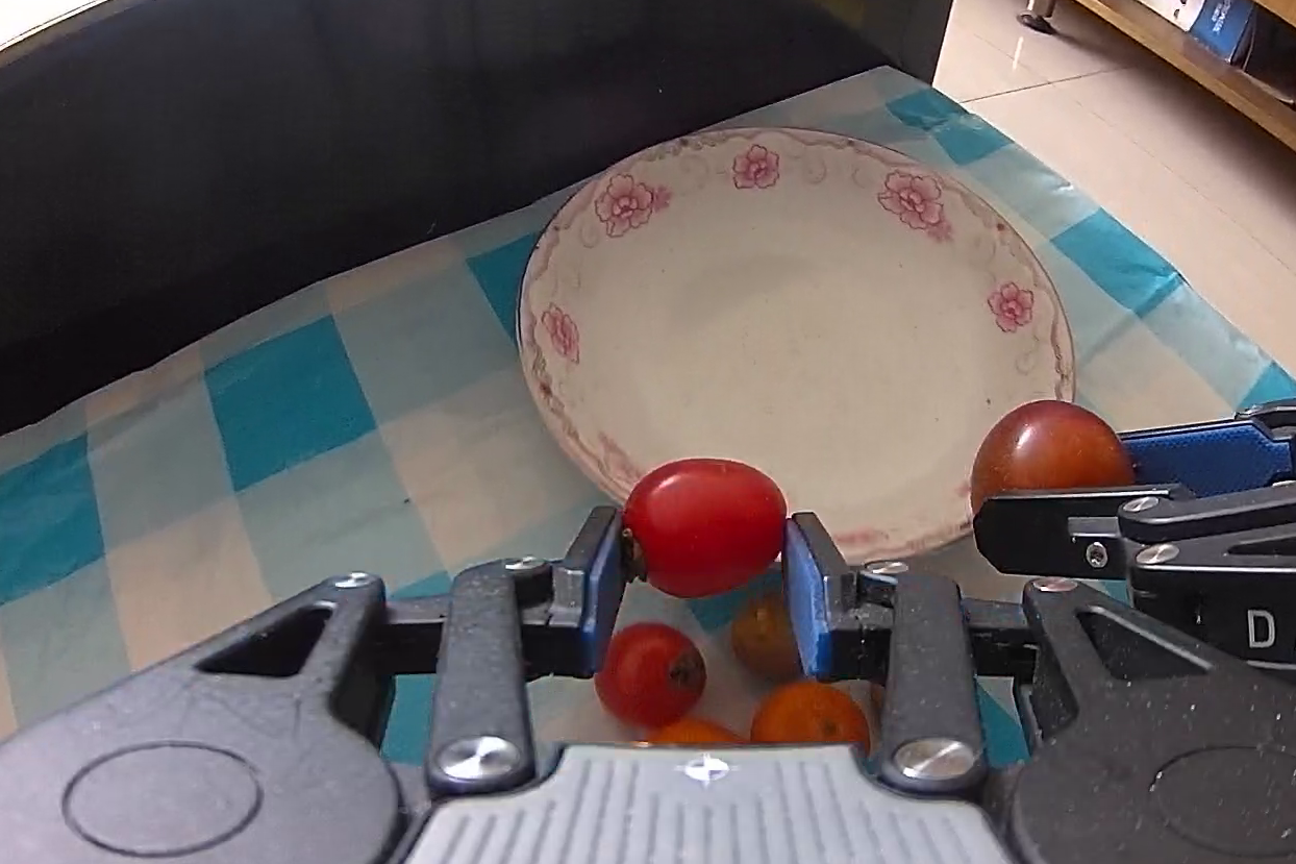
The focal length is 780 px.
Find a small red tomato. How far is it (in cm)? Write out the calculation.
Position in the image: (704, 526)
Opposite edges: (638, 546), (784, 498)
Size in pixels = sqrt((784 - 638)**2 + (546 - 498)**2) = 154 px
Actual size ~ 2.9 cm
Depth = focal length * actual size / size in pixels = 780 * 2.9 / 154 = 14.7 cm
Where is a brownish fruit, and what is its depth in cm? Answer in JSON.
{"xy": [767, 633], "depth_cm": 19.0}
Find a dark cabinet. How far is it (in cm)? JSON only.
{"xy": [387, 63], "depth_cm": 23.6}
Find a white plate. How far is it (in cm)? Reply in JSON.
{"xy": [803, 344], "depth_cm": 26.6}
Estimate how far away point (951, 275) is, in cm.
28.1
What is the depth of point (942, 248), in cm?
28.5
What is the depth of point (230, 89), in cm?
20.8
